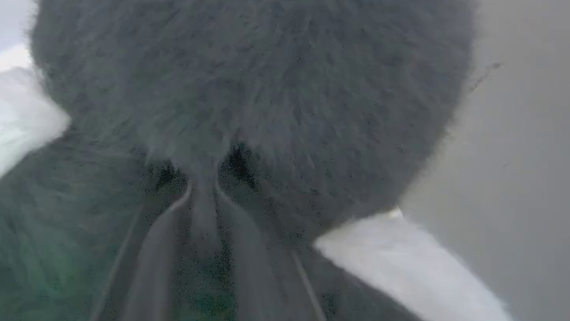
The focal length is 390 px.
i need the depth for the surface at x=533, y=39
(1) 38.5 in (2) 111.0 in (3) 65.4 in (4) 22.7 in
(4) 22.7 in

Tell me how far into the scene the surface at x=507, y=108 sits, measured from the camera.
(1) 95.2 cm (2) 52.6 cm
(2) 52.6 cm

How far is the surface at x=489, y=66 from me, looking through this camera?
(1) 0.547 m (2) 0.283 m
(1) 0.547 m

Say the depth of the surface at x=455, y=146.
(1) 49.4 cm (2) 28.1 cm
(1) 49.4 cm

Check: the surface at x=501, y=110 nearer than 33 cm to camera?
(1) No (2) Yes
(1) No

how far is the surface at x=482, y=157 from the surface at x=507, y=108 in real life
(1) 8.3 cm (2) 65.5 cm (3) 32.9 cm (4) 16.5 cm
(1) 8.3 cm

